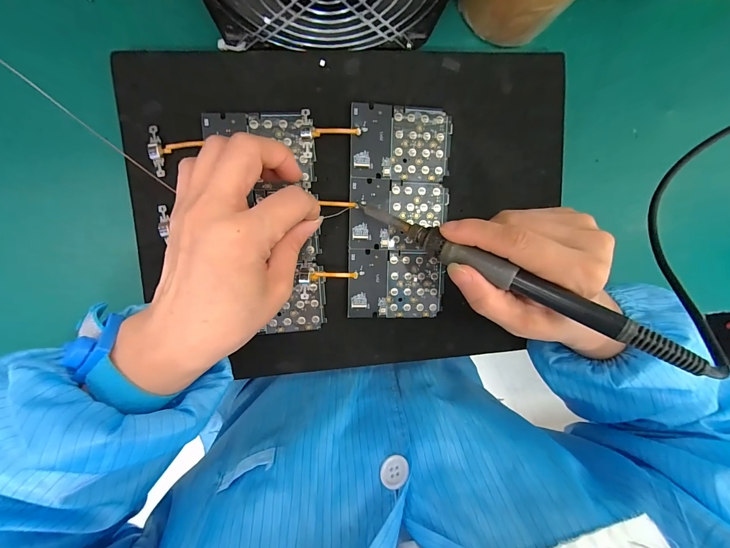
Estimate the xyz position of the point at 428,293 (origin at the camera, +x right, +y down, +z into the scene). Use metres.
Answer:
(0.053, 0.017, 0.264)

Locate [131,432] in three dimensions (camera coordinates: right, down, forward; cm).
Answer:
(-11.1, 7.5, 15.0)

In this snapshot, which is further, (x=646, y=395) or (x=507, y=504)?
(x=646, y=395)

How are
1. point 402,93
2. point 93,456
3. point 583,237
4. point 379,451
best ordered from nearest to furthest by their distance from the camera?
point 93,456 < point 583,237 < point 379,451 < point 402,93

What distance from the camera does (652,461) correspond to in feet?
0.739

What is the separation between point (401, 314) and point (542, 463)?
0.450ft

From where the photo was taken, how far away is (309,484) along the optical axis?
19.8 cm

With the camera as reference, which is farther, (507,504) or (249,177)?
(507,504)

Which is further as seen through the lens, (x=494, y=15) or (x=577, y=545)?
(x=494, y=15)

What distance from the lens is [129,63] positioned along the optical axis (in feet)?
0.719

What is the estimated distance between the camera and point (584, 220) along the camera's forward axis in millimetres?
187

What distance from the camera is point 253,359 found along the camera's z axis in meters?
0.251

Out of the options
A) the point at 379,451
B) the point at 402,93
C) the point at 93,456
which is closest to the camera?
the point at 93,456

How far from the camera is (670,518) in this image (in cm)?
17.8

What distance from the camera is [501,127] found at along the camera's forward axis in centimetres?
26.1

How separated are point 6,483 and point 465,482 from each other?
0.244m

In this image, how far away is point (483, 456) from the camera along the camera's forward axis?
8.32 inches

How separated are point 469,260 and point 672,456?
0.205 m

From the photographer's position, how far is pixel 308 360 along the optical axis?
0.261 meters

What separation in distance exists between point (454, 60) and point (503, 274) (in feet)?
0.591

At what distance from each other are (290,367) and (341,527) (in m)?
0.114

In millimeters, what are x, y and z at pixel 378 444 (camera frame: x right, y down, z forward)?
(9, 122, 225)

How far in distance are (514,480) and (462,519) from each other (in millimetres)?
43
